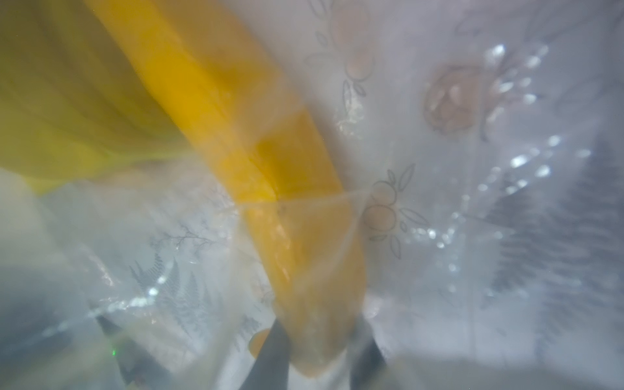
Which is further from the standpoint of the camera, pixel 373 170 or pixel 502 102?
pixel 373 170

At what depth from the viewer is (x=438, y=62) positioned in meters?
0.06

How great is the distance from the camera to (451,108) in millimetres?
66

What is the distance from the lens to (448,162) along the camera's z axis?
0.234 ft

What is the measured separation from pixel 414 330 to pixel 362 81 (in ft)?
0.33

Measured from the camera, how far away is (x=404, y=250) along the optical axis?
0.09 m

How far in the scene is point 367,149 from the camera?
0.263 feet

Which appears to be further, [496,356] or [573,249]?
[496,356]

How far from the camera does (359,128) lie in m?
0.08

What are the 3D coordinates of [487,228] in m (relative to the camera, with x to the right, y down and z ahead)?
(0.058, 0.010, 0.073)

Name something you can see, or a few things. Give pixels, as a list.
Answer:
- long orange-yellow banana (296,202)

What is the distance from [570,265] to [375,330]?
78 millimetres

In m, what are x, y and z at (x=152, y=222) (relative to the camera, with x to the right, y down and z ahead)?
(-0.120, 0.018, 0.161)

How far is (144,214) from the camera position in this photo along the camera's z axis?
16.1 cm

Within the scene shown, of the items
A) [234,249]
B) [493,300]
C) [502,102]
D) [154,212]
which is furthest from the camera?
[154,212]

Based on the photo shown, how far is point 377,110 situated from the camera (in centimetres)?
7.4
